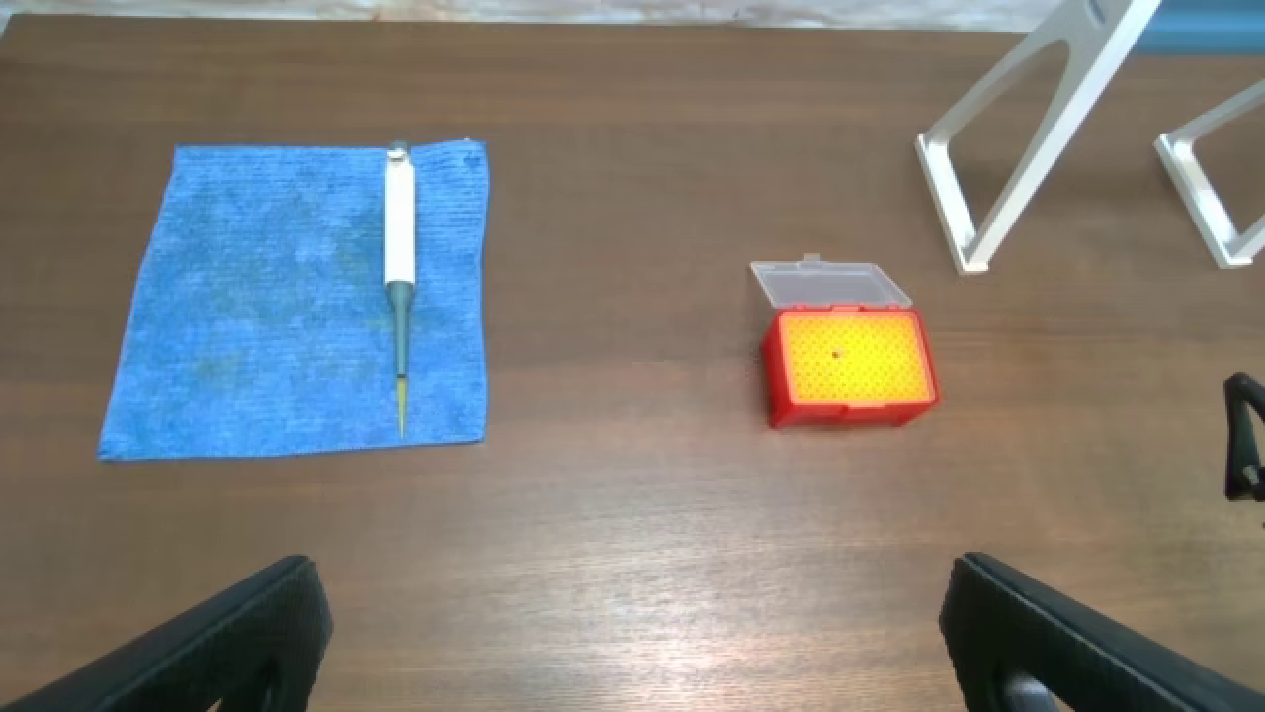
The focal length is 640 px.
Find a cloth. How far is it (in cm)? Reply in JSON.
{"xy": [257, 297], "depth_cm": 55.1}
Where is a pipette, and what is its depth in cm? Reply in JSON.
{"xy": [402, 222], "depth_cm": 56.2}
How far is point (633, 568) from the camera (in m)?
0.485
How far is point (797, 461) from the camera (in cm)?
53.0
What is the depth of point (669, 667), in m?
0.459
